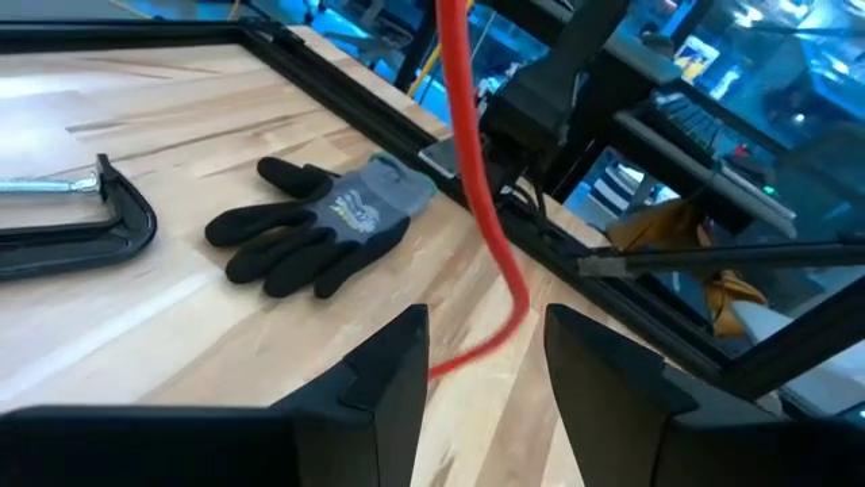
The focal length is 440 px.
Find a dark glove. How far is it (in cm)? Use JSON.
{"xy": [314, 237], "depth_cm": 34.1}
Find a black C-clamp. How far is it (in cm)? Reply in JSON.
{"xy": [52, 249], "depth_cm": 24.9}
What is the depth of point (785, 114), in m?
2.674
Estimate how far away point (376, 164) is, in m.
0.460
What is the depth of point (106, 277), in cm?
26.2
